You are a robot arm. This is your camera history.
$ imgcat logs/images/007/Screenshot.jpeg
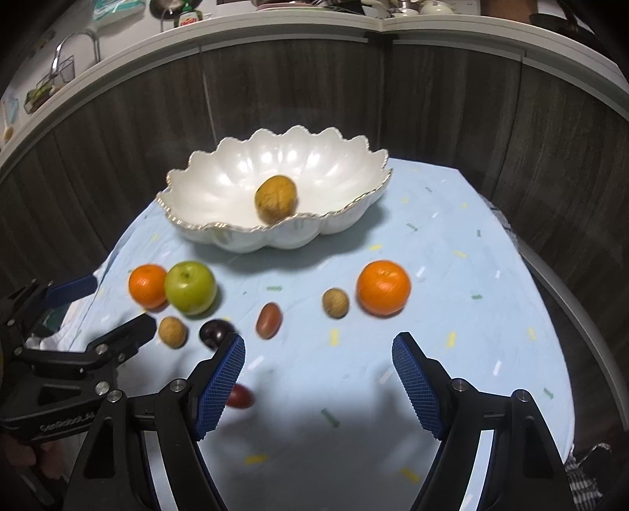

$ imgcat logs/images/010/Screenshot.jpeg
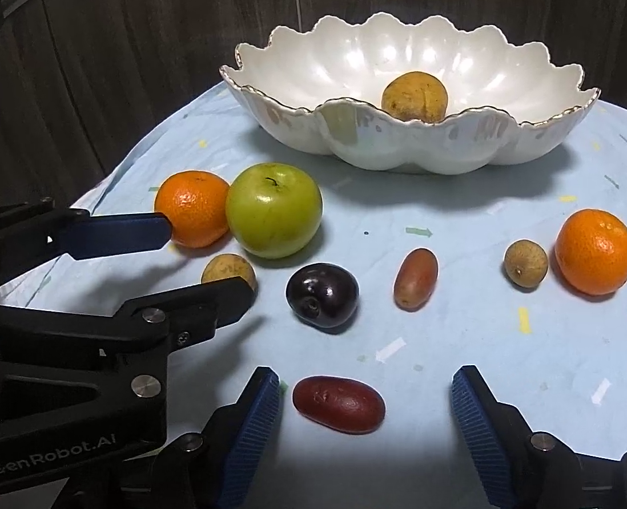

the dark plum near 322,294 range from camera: 14cm
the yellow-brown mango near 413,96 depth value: 22cm
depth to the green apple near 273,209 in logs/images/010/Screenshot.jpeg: 15cm
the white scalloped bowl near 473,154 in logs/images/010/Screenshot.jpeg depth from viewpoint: 16cm
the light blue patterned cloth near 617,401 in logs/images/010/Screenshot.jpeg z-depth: 10cm
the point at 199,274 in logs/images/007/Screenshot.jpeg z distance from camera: 18cm
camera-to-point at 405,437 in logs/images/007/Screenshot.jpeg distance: 12cm
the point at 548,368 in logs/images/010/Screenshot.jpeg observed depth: 12cm
